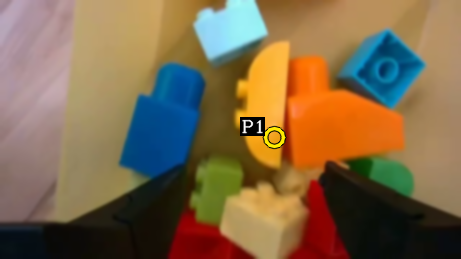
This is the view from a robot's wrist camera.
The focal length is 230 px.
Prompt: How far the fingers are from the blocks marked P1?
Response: approx 2.3 cm

